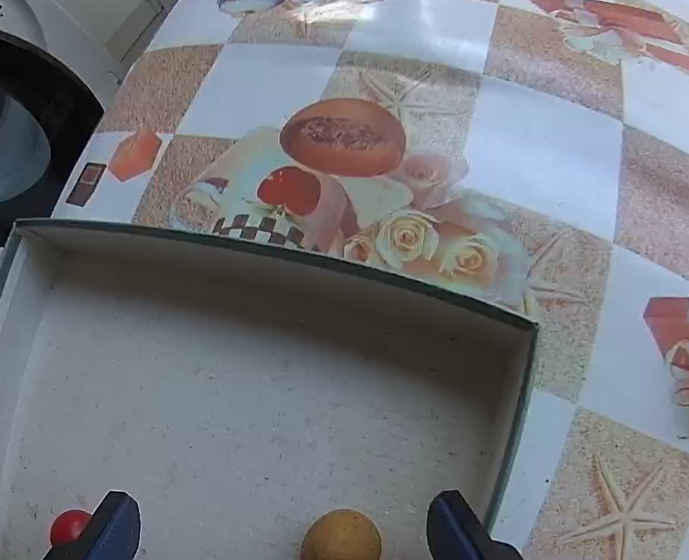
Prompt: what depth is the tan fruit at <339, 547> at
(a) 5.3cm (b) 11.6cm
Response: b

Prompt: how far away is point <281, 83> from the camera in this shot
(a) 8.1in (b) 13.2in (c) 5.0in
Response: a

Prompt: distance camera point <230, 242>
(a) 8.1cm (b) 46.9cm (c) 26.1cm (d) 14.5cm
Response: d

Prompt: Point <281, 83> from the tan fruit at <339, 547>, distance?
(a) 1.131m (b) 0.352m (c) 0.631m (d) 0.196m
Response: d

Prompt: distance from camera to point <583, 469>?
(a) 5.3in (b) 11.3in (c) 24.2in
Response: a

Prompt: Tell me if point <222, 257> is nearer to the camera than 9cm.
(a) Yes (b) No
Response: b

